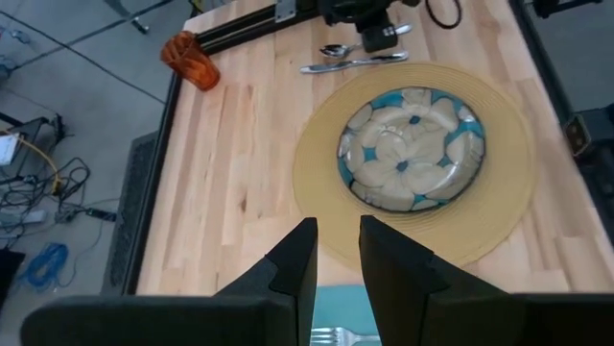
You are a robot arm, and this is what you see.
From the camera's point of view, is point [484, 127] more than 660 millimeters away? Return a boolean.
False

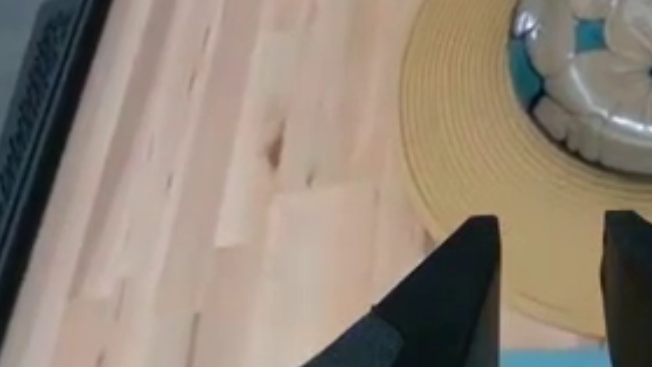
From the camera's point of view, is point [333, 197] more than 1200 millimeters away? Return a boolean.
False

